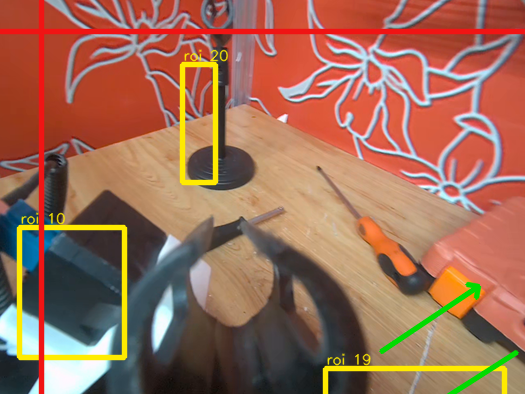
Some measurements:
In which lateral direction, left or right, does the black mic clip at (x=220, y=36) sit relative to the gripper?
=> left
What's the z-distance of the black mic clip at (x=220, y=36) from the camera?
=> 338 millimeters
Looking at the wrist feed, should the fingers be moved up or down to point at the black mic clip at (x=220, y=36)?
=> up
